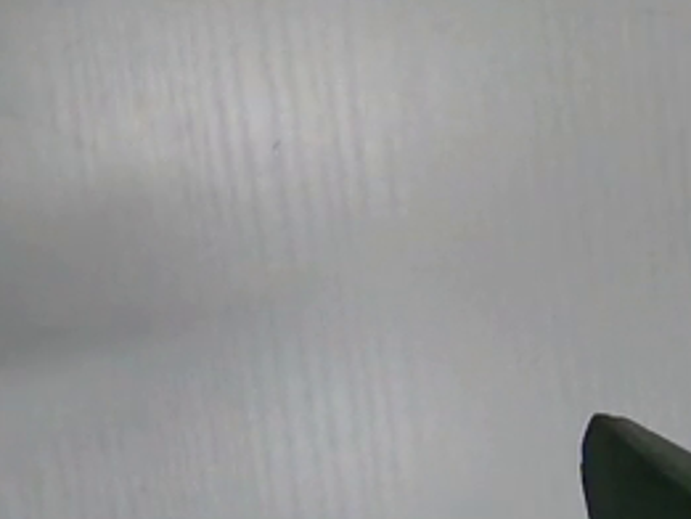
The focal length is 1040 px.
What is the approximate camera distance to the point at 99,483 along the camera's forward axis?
225 mm

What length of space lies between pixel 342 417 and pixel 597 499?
0.104m

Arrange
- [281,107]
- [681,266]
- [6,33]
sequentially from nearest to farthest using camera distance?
[6,33]
[281,107]
[681,266]

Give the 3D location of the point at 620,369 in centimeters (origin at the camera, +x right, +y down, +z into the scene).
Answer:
(7.1, 2.8, 27.0)

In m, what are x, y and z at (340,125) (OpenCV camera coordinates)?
(-0.001, -0.030, 0.235)

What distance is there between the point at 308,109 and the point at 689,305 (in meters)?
0.116

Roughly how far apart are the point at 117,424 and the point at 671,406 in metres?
0.146

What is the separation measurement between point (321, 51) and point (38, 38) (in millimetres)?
61

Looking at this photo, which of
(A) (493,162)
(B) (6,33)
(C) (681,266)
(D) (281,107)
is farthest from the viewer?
(C) (681,266)

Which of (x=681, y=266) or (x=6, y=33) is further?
(x=681, y=266)

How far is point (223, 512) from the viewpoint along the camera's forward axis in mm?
236

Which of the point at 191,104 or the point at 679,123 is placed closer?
the point at 191,104

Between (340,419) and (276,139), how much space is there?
0.067 m

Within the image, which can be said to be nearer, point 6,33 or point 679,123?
point 6,33

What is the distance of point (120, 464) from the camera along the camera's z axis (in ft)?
0.743

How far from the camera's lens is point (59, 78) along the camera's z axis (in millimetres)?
213

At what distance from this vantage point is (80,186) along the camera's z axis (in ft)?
0.711

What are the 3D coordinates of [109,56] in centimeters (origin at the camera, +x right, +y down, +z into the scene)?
(-4.9, -4.2, 21.6)

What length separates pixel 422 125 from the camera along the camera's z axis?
24.2 cm

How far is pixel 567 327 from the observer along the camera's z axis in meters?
0.263

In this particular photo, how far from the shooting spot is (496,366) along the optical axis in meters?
0.257

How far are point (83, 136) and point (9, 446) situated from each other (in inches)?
2.67

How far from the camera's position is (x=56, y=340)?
0.218 metres
